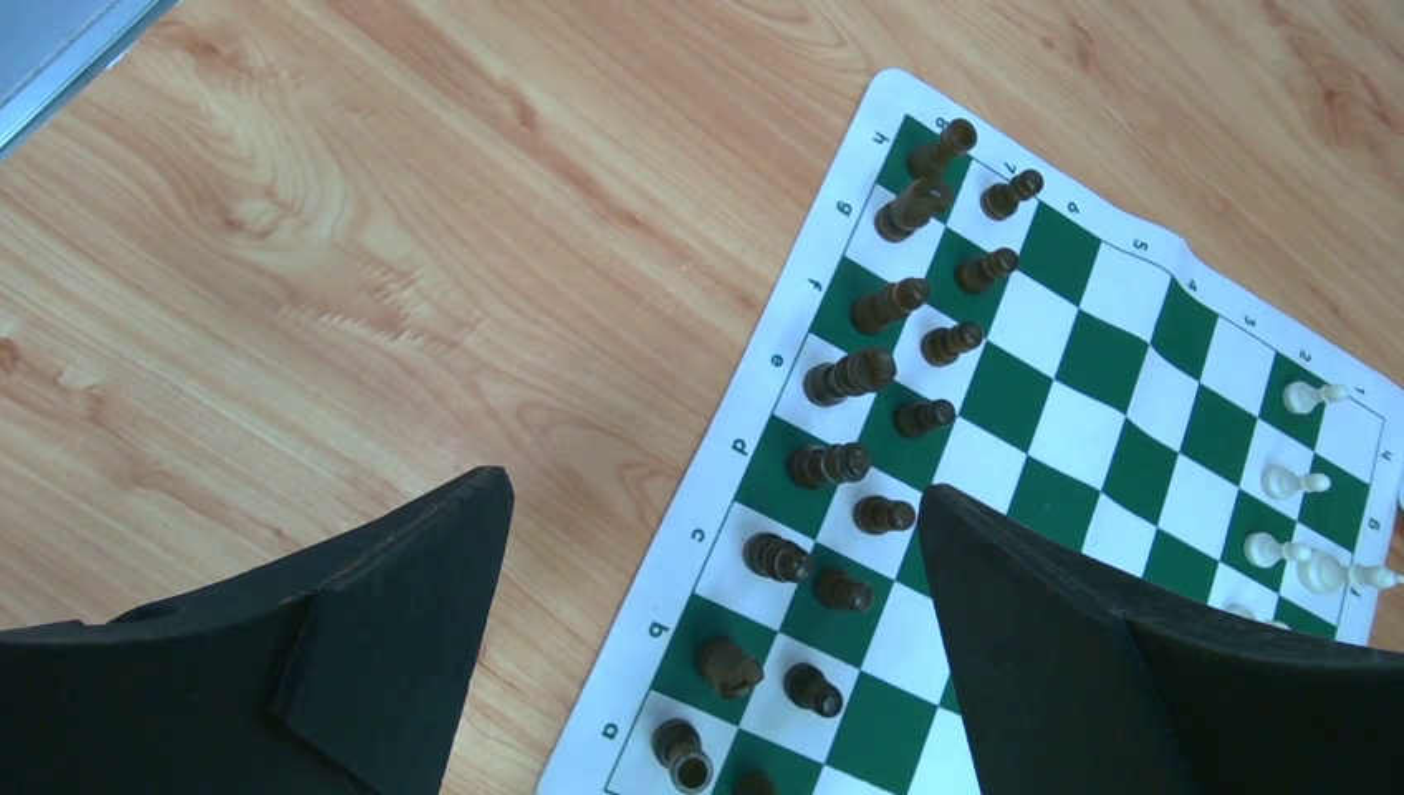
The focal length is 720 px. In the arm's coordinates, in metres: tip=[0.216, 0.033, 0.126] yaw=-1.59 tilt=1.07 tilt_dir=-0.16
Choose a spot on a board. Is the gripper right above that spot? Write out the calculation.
Board: at (1123, 426)
Going straight down, the gripper lands at: (635, 509)
Error right in the picture ≈ 0.217 m
Error up in the picture ≈ 0.041 m
Picture right, in the arm's axes = (cos(yaw), sin(yaw)) = (cos(-1.59), sin(-1.59)) = (-0.019, -1.000)
Picture up, in the arm's axes = (-sin(yaw), cos(yaw)) = (1.000, -0.019)
Move = error right · picture right + error up · picture up = 0.217 · (-0.019, -1.000) + 0.041 · (1.000, -0.019) = (0.037, -0.218) m
Goal = tip + move = (0.216, 0.033) + (0.037, -0.218) = (0.253, -0.185) m
Distance to move = √(0.037² + (-0.218)²) = 0.221 m
Lined up (within 0.02 m)? 0.221 ≥ 0.02, so no
